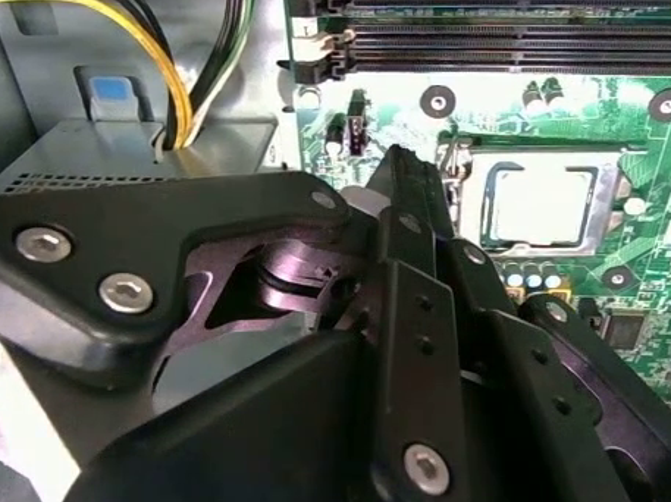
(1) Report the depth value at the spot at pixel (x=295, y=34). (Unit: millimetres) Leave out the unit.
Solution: 168
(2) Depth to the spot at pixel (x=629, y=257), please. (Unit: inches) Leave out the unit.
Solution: 8.7
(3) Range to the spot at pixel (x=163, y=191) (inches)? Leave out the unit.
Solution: 3.7
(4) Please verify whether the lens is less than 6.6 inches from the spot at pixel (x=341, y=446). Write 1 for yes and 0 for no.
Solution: 1
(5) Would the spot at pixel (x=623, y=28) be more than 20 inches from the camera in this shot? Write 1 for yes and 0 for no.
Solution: 0
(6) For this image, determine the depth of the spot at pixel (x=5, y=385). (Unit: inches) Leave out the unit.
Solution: 2.8
